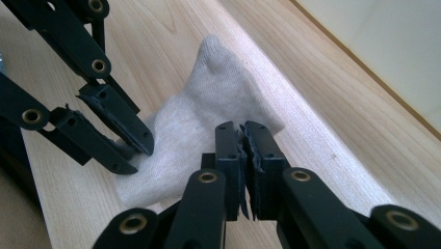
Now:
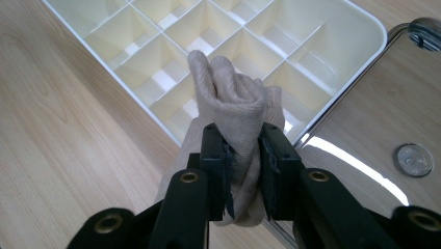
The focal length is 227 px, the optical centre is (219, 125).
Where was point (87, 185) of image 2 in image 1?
hidden
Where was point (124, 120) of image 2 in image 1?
[270, 44]
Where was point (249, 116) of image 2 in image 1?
moved
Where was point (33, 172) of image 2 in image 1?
hidden
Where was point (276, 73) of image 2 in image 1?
out of view
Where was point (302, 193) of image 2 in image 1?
on the gripper
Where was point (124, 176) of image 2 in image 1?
hidden
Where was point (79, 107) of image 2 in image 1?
[197, 16]
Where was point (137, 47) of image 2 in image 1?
out of view
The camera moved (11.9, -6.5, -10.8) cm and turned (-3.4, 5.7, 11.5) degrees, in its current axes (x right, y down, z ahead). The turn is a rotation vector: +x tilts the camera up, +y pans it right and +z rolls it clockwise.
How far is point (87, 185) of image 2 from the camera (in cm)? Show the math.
Same point in image 1: hidden, so can't triangulate
Estimated depth ≈ 24.4 cm
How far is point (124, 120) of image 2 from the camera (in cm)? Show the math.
Same point in image 1: (270, 44)
Lens distortion: small
Without the rotation = (270, 44) rotated by (3.4, -5.7, -11.5) degrees = (229, 23)
Disparity in x = 229 - 124 = 105 px
Pixels from centre = 229 - 219 = 10 px
Depth = (focal length · move right - pixels from centre · move ahead) / disparity = (227 · 11.9 - 10 · (-10.8)) / 105 = (2701.3 - (-108)) / 105 = 2809.3 / 105 = 26.8 cm
